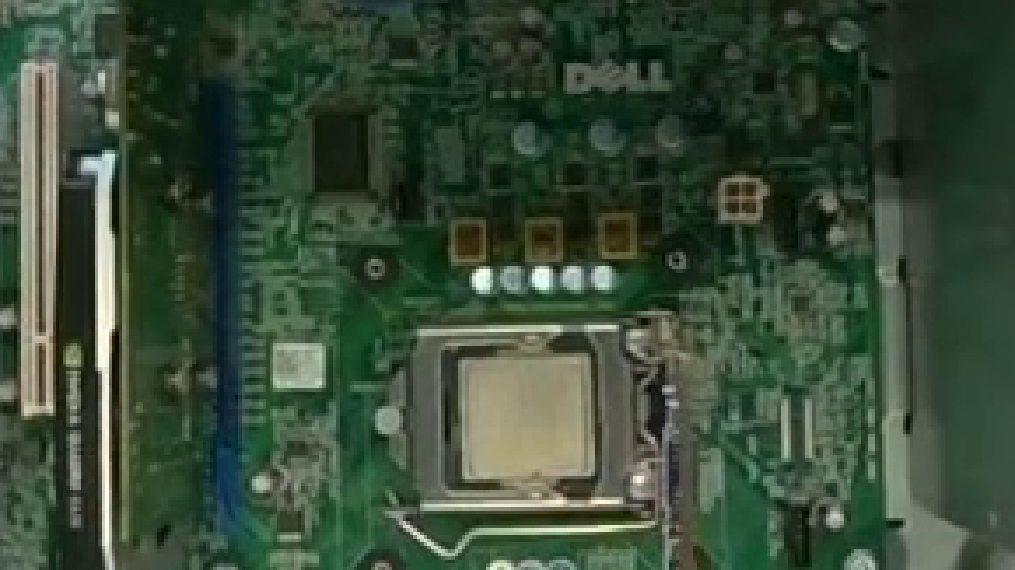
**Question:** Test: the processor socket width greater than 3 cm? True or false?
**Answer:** true

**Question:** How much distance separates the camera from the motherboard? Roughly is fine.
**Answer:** approx. 35 cm

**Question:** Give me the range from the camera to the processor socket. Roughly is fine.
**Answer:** approx. 34 cm

